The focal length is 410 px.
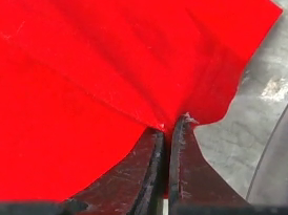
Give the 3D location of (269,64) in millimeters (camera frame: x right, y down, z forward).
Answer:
(72, -25, 230)

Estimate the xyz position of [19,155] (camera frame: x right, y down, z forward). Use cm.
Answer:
(-6.7, 2.6, 23.4)

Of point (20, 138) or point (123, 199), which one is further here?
point (20, 138)

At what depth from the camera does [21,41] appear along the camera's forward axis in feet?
0.72

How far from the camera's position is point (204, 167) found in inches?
3.93

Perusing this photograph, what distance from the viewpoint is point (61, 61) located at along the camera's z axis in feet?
0.72

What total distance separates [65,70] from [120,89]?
3.1 centimetres

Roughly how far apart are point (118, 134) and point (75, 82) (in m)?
0.04

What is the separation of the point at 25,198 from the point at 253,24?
0.521ft

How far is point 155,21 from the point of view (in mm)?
220

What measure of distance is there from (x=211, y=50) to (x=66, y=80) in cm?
8.0

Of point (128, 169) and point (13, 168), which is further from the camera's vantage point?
point (13, 168)

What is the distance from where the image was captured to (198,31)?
0.22 meters

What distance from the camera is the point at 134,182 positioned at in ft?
0.30

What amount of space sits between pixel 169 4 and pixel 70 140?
93 millimetres

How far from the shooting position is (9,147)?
234mm

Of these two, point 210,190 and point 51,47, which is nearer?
point 210,190

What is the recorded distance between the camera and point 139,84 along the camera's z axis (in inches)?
8.40

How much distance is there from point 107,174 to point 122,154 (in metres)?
0.13

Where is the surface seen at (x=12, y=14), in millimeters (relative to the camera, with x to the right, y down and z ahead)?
(-68, -49, 218)

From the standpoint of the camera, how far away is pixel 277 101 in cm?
23.1
